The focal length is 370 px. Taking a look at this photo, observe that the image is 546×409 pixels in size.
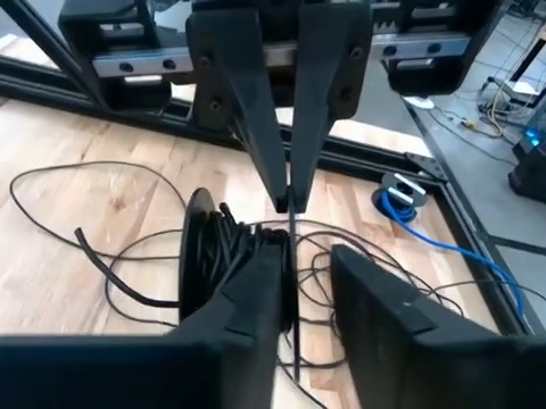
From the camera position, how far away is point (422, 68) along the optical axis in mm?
194

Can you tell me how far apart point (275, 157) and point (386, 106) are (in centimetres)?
301.1

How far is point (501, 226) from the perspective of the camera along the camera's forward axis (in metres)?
2.053

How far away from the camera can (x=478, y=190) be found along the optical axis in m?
2.288

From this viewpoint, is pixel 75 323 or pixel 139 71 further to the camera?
pixel 75 323

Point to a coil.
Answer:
[206,245]

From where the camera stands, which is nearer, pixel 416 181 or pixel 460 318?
pixel 460 318

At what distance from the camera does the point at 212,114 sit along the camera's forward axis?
17.4 centimetres

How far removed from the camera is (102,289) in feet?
1.053

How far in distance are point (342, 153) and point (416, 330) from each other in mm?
533

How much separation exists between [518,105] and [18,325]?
4.113 meters

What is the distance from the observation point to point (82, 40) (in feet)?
0.527

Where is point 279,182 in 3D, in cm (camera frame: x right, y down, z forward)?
(0.2, -0.8, 12.7)

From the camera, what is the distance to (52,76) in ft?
1.656

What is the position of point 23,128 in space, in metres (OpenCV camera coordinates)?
(-0.307, -0.093, 0.444)

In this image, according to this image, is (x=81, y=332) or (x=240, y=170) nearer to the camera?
(x=81, y=332)

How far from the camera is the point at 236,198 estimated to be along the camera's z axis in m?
0.454

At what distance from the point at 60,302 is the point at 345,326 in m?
0.290
